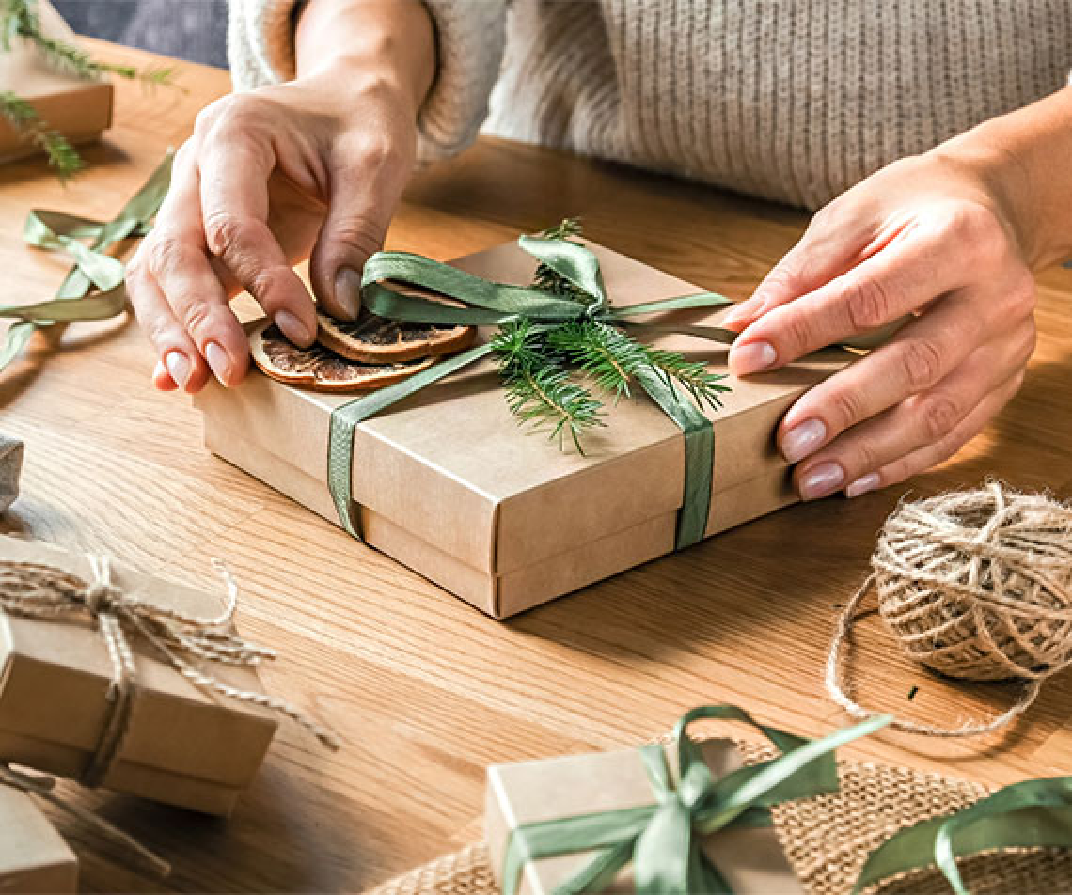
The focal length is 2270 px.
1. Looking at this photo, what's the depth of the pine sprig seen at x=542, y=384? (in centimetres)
75.8 cm
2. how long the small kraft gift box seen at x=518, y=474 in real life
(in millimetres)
183 mm
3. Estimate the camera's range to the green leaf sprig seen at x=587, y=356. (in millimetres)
774 mm
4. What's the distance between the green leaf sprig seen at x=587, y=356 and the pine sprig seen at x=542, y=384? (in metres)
0.025 m
